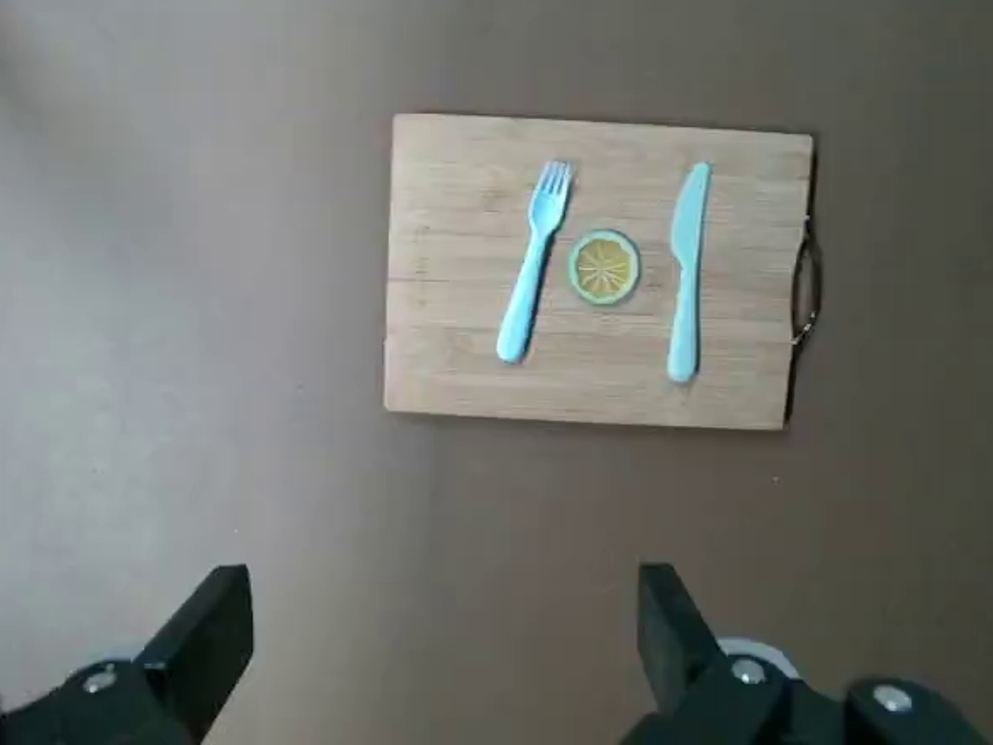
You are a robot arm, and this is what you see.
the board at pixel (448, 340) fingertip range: 39.2 centimeters.
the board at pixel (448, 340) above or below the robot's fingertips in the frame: Above.
